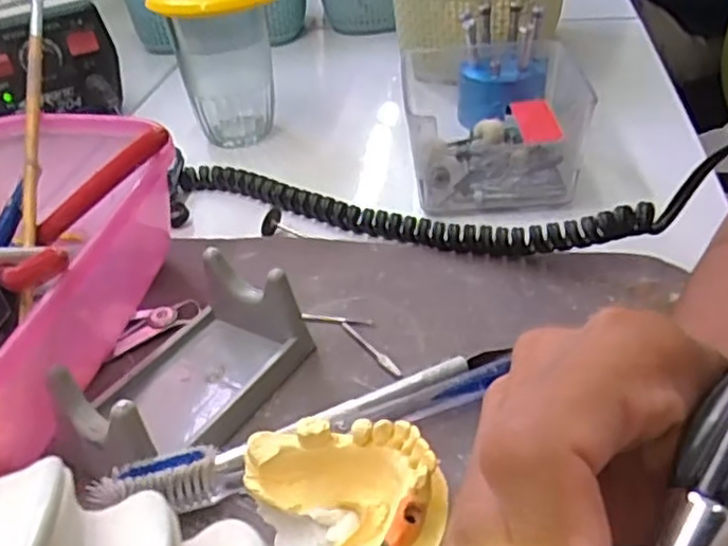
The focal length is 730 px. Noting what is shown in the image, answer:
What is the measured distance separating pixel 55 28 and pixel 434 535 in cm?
45.3

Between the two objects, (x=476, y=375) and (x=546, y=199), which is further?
(x=546, y=199)

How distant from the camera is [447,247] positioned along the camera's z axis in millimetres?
368

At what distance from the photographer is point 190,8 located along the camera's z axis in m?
0.43

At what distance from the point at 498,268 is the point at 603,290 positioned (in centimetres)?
5.0

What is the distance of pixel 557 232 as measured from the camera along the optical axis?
33.9 centimetres

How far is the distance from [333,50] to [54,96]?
0.24 metres

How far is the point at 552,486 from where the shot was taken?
0.13 metres

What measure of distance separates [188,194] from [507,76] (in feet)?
0.69

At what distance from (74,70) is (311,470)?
1.346 feet

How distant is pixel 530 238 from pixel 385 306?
7.7 centimetres

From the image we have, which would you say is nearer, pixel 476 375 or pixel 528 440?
pixel 528 440

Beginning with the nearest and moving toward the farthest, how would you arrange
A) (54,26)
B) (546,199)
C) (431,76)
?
(546,199) → (431,76) → (54,26)

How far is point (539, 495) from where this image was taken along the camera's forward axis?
0.430ft

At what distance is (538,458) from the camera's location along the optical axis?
133mm

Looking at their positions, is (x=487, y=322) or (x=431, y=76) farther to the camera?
(x=431, y=76)

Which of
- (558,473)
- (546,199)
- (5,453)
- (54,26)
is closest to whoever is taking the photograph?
(558,473)

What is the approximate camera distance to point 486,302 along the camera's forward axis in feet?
1.09

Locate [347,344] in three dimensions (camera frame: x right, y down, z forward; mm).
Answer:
(-7, 31, 318)

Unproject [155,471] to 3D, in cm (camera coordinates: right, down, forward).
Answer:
(-6.9, 6.5, 23.8)

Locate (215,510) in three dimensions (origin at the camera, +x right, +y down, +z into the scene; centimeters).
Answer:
(-5.1, 8.2, 25.0)

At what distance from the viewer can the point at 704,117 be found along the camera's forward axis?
4.290 feet

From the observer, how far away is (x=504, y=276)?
1.138ft
